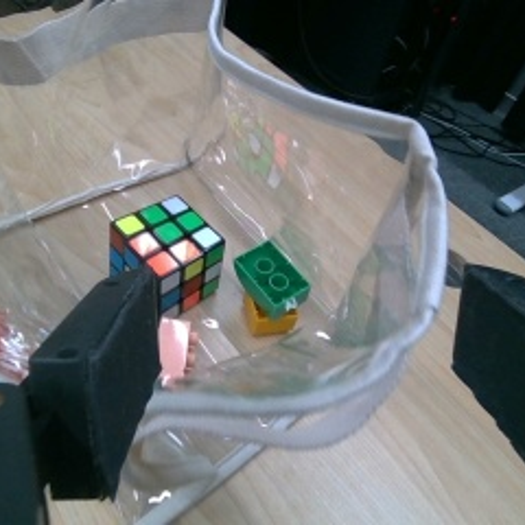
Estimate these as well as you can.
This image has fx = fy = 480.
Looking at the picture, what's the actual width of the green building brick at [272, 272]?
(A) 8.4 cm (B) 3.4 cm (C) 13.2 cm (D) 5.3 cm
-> D
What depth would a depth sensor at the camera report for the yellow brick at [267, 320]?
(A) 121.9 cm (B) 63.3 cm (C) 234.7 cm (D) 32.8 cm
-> D
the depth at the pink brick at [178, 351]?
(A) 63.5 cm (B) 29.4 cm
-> B
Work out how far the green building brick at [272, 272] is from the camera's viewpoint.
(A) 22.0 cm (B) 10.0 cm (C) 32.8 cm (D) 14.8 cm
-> C
